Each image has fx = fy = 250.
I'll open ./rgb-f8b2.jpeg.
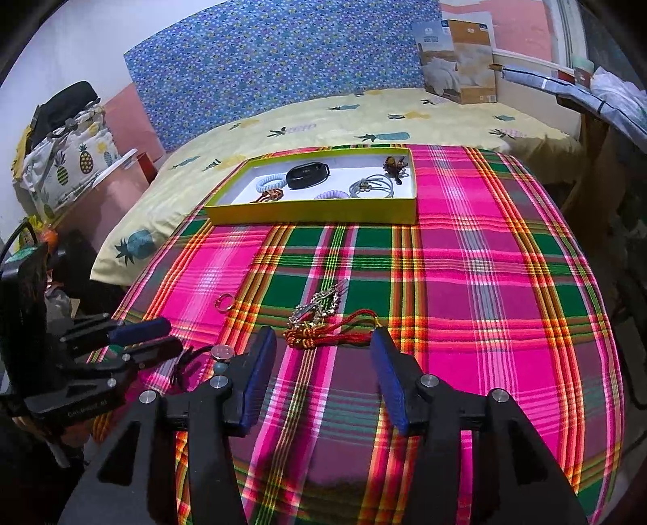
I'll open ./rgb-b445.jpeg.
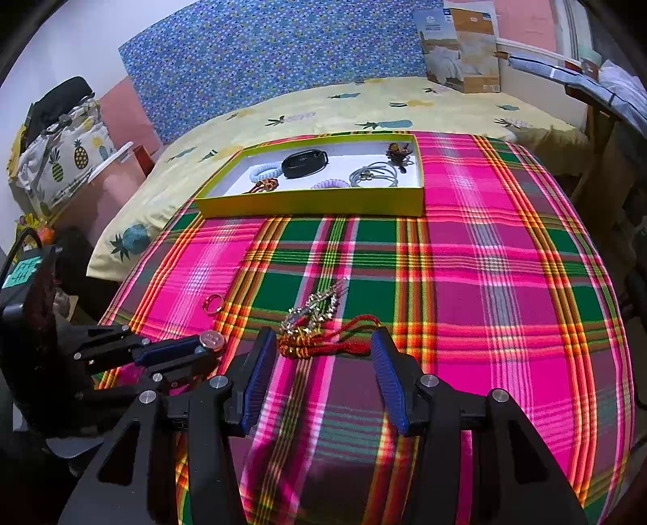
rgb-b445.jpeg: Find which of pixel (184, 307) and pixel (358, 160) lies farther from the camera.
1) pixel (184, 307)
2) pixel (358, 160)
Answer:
2)
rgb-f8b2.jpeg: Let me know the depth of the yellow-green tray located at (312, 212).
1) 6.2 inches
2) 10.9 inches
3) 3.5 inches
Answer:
2)
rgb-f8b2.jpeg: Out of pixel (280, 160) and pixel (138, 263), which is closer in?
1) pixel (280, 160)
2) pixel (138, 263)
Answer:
1)
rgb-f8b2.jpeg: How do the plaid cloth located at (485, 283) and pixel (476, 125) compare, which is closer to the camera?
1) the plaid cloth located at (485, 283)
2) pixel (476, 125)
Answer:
1)
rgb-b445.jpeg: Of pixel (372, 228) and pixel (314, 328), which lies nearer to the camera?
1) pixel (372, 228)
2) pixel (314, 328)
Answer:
2)
